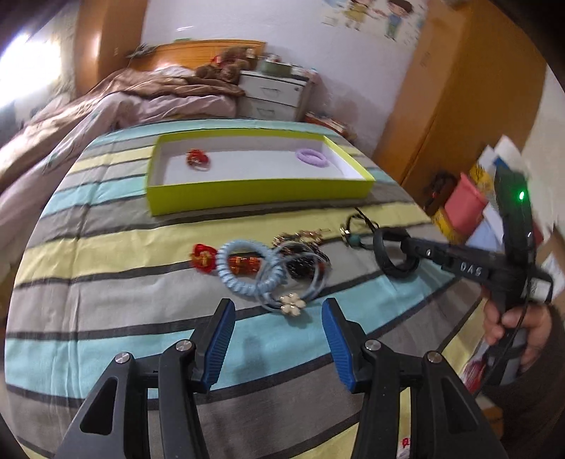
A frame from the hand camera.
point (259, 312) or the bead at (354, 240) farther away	the bead at (354, 240)
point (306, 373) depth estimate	12.6 cm
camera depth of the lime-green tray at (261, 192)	21.9 cm
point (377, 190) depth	32.0 cm
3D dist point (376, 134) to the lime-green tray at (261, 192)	165.8 cm
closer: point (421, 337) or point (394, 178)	point (421, 337)
